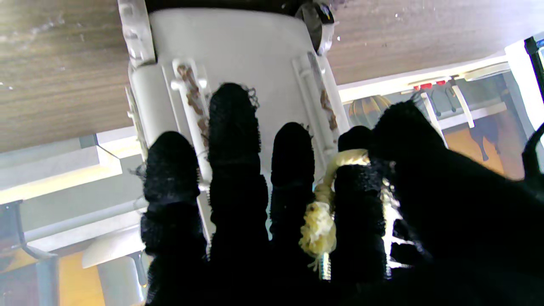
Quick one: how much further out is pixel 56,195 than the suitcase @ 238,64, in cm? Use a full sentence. The depth of pixel 56,195 exceeds that of the suitcase @ 238,64 by 24cm.
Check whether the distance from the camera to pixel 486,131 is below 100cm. Yes.
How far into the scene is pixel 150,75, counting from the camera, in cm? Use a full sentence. From the lens, pixel 150,75 is about 18cm away.
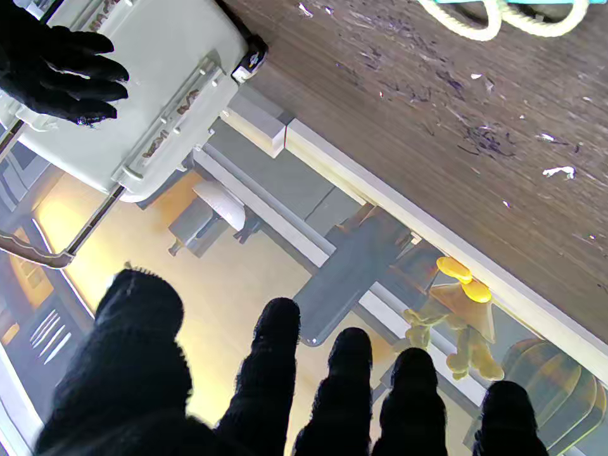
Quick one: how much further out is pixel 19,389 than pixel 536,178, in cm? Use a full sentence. The depth of pixel 19,389 exceeds that of pixel 536,178 by 41cm.
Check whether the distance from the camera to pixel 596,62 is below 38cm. Yes.
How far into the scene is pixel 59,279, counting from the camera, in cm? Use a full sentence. From the lens, pixel 59,279 is about 75cm away.
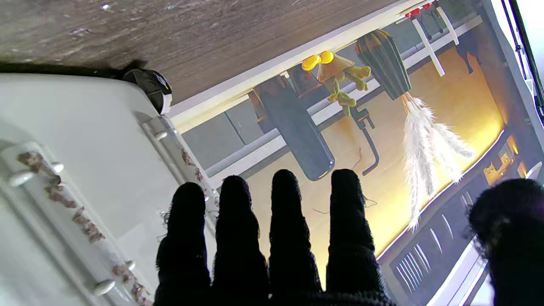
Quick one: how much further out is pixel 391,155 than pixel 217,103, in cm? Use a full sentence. The depth of pixel 391,155 exceeds that of pixel 217,103 by 12cm.
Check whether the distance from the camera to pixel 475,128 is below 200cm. Yes.
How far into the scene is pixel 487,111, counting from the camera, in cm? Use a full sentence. From the lens, pixel 487,111 is about 69cm away.
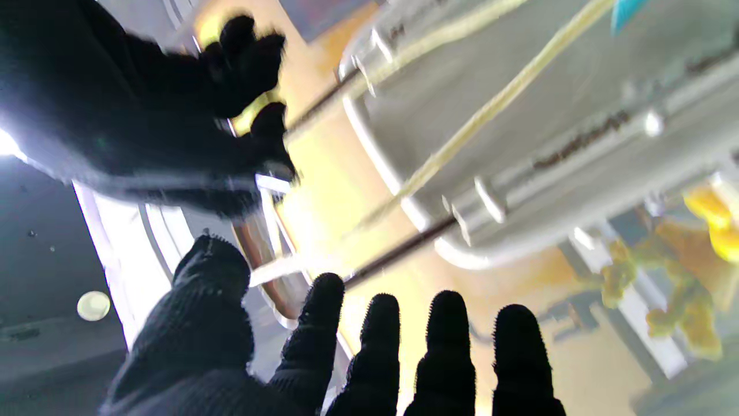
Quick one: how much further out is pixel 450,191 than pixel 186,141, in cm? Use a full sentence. The depth of pixel 450,191 exceeds that of pixel 186,141 by 8cm.
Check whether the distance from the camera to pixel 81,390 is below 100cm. No.
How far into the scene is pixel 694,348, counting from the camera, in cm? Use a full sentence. From the lens, pixel 694,348 is about 36cm away.
